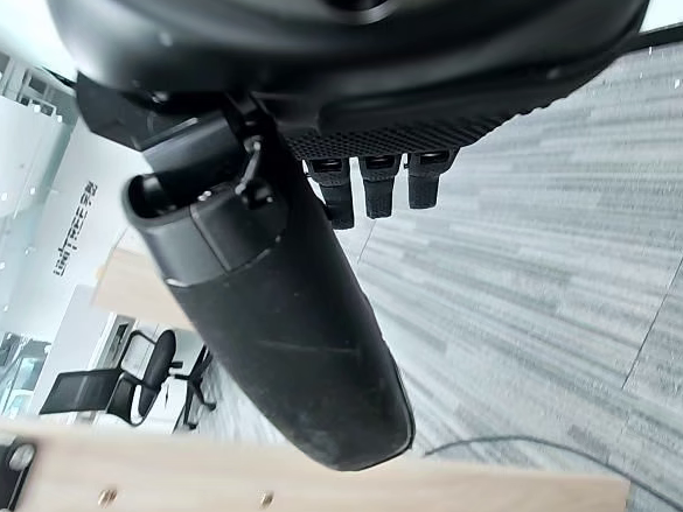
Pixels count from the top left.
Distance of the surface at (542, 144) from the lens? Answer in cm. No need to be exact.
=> Roughly 93 centimeters.
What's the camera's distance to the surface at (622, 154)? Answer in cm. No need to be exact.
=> Roughly 75 centimeters.
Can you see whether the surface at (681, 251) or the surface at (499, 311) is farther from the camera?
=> The surface at (499, 311).
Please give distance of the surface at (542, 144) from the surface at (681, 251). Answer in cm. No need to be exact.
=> Roughly 43 centimeters.
